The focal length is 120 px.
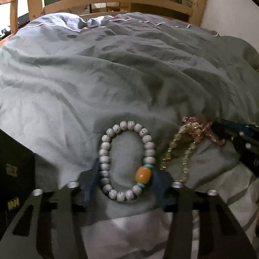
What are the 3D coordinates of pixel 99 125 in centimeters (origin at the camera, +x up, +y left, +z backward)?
(0.4, 3.0, -12.1)

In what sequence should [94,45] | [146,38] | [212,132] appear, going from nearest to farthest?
[212,132]
[94,45]
[146,38]

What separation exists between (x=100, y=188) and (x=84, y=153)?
3.5 centimetres

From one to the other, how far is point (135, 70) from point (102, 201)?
0.156 metres

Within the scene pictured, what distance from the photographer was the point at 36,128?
11.3 cm

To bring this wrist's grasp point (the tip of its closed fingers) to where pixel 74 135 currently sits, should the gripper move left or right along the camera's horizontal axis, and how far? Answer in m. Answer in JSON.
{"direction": "left", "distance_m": 0.051}

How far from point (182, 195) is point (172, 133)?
0.074m

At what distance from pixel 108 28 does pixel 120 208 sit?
1.257 ft

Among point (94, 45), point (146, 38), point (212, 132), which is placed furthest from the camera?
point (146, 38)

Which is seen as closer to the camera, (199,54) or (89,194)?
(89,194)

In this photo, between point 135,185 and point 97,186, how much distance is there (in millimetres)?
31

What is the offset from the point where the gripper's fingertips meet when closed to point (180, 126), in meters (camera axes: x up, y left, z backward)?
(0.042, -0.063, -0.004)

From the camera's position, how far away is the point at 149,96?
0.152 m

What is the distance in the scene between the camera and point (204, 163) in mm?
118

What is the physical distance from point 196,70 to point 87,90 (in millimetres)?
162

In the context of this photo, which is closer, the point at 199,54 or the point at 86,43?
the point at 86,43

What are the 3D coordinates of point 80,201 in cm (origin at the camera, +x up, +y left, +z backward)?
(-4.5, 3.0, -6.2)

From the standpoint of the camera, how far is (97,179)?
91 mm

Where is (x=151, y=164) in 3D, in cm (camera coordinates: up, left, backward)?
(-3.0, -1.9, -10.4)

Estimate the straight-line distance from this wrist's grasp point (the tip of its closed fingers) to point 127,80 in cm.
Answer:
10.4

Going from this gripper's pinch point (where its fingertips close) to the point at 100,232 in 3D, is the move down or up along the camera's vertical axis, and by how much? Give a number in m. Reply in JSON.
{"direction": "down", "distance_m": 0.040}

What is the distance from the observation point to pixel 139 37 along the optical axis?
24.4 centimetres

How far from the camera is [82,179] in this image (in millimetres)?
82

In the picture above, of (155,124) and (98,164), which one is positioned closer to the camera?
(98,164)

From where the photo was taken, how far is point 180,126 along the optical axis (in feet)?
0.440

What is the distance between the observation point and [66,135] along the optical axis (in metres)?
0.114

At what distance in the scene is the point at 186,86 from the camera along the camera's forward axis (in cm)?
15.1
